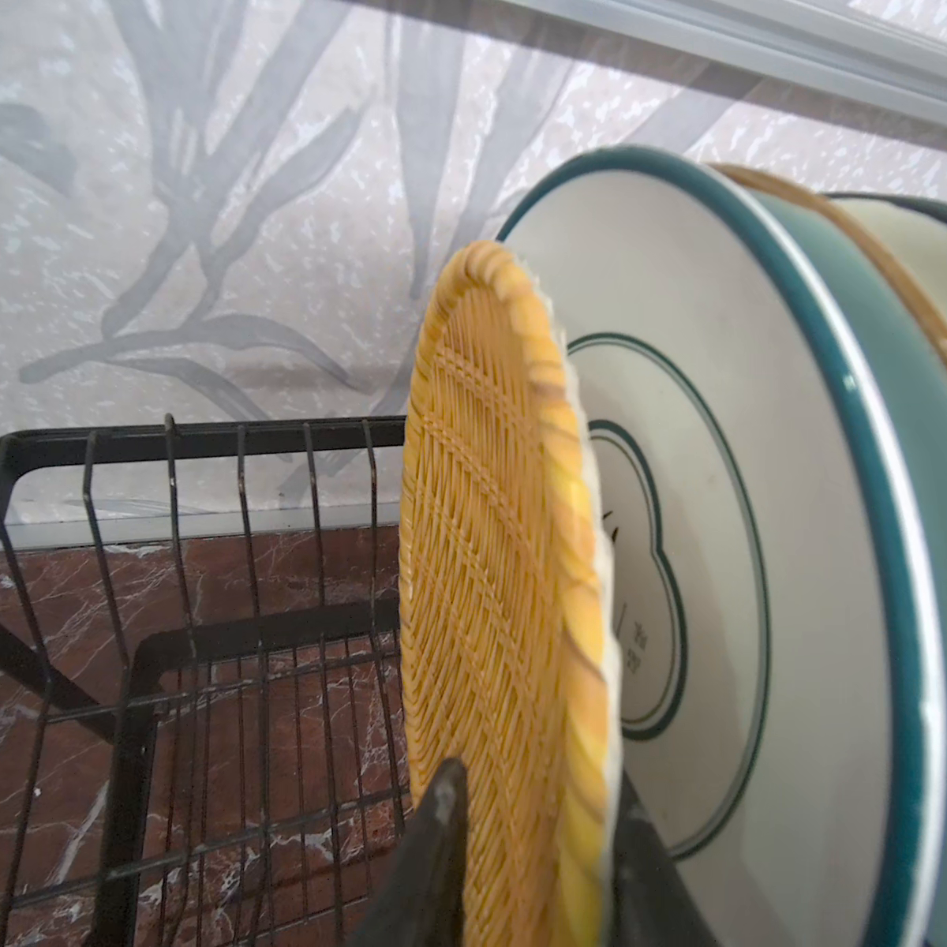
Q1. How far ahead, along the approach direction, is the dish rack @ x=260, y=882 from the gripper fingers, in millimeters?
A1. 122 mm

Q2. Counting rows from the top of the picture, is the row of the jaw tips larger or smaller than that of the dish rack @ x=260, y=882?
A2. smaller

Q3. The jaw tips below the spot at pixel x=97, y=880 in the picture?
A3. no

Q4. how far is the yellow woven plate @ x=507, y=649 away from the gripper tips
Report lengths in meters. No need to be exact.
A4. 0.05 m

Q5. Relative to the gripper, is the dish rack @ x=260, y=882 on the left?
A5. yes

